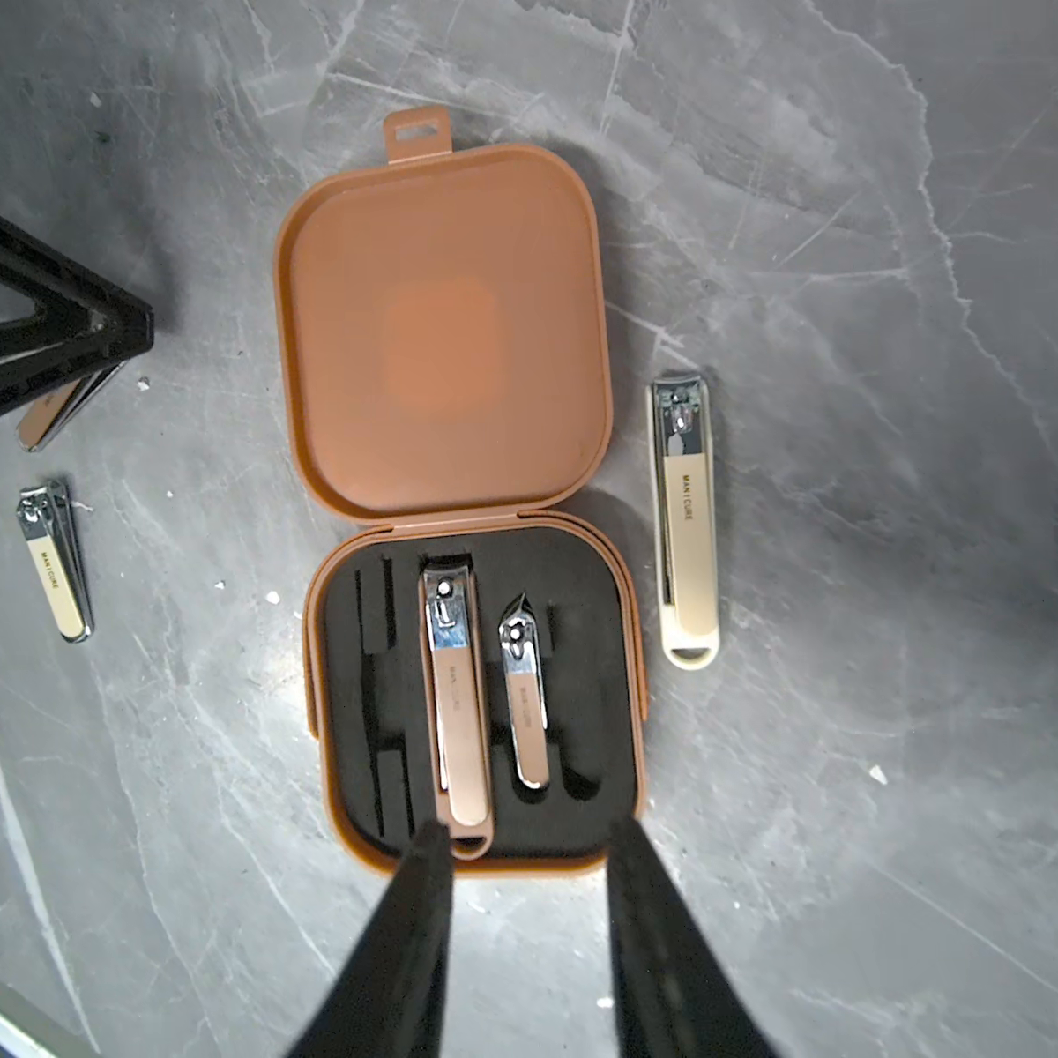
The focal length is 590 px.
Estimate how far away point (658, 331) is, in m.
0.198
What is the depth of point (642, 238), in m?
0.198
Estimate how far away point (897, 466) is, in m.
0.188
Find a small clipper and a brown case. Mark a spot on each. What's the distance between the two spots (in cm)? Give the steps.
Small clipper: at (681, 443), depth ≈ 18.8 cm
Brown case: at (435, 258), depth ≈ 18.7 cm
Difference across the image ≈ 9.5 cm
Depth difference = 18.8 − 18.7 = 0.1 cm
Distance = √(difference across the image² + depth difference²) = √(9.5² + 0.1²) = 9.5 cm
